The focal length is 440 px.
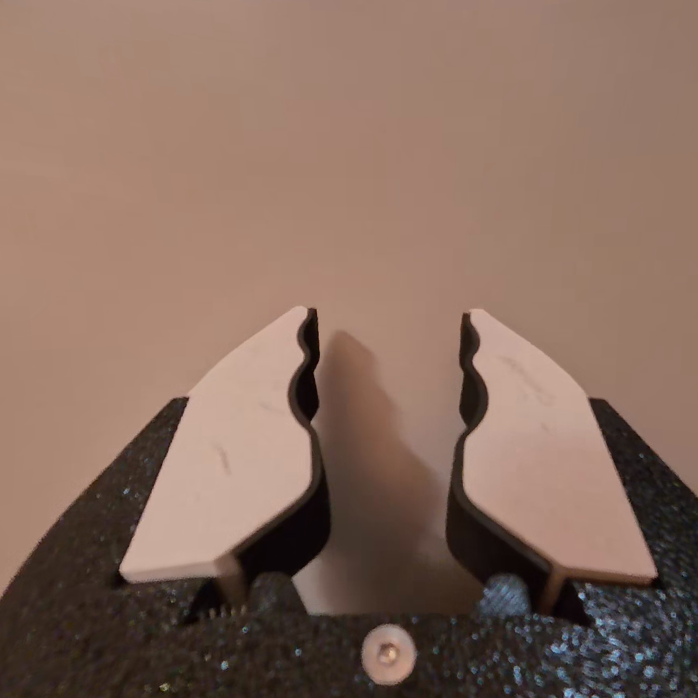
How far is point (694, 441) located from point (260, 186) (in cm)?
18.4

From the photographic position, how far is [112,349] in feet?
0.570

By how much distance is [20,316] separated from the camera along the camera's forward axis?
0.602 ft

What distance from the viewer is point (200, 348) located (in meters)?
0.169

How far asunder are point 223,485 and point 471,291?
4.57 inches

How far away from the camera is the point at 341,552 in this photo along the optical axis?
14.0 centimetres

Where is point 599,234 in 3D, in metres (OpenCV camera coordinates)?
(0.095, -0.043, 0.158)

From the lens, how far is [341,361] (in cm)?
15.9

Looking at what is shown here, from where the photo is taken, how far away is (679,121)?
0.167m

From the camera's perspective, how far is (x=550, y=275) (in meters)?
0.157

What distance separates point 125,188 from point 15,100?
0.253ft

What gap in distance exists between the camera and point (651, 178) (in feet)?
0.531

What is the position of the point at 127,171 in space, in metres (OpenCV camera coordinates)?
(-0.092, -0.075, 0.198)

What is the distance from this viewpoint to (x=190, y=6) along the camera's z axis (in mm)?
223

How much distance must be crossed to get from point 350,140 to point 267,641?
0.182 metres

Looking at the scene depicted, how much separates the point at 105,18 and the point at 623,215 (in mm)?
255

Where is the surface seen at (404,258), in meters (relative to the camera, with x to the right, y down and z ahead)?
(0.023, -0.034, 0.168)

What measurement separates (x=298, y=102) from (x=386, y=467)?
159 millimetres
